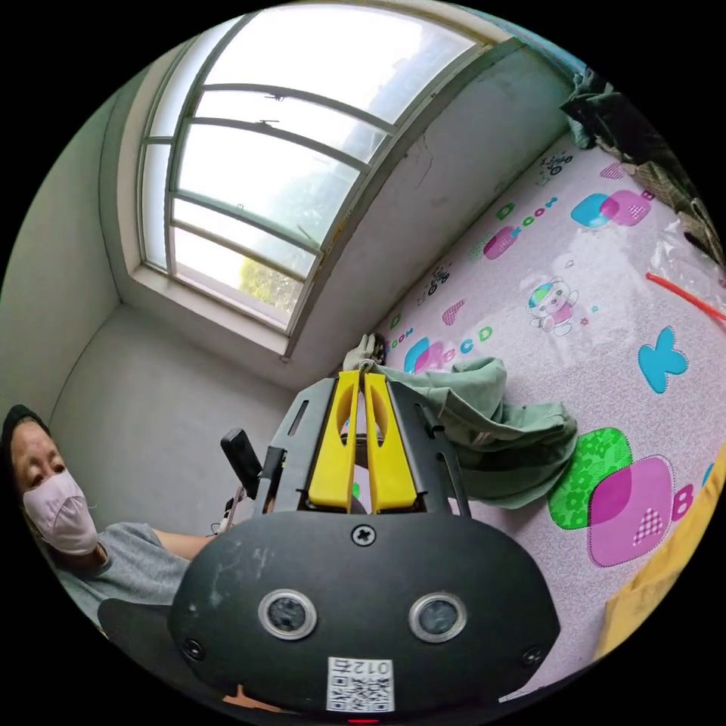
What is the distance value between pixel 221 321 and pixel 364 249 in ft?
4.797

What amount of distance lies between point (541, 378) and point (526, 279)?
0.985 feet

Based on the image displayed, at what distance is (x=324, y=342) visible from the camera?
171.3cm

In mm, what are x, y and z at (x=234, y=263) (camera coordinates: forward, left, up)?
(1434, 1061, 878)

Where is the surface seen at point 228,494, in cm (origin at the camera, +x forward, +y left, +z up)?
(171.6, 139.8, -128.3)

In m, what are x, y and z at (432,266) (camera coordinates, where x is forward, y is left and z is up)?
(1.045, -0.371, 0.564)

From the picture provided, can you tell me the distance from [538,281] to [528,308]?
8.6cm

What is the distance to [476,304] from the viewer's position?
0.628 metres

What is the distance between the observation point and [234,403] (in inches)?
81.32

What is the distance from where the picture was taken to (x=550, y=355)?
1.130 feet

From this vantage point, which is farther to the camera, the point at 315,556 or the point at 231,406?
the point at 231,406

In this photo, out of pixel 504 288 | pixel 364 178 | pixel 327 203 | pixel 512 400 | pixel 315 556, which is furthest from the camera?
pixel 327 203

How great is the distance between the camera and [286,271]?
1.437 m

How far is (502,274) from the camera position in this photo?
0.553 metres

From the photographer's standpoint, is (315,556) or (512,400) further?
(512,400)

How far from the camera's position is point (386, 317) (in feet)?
4.499

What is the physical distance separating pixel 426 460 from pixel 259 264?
182.0 cm

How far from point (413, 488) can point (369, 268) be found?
4.074ft

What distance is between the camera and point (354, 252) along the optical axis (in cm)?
106.4

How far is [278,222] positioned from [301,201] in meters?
0.224

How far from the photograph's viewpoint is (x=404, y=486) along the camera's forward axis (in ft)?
0.202

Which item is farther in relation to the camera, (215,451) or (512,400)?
(215,451)

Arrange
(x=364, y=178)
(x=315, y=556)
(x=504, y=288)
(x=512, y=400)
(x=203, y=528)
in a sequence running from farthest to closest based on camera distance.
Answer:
(x=203, y=528) > (x=364, y=178) > (x=504, y=288) > (x=512, y=400) > (x=315, y=556)
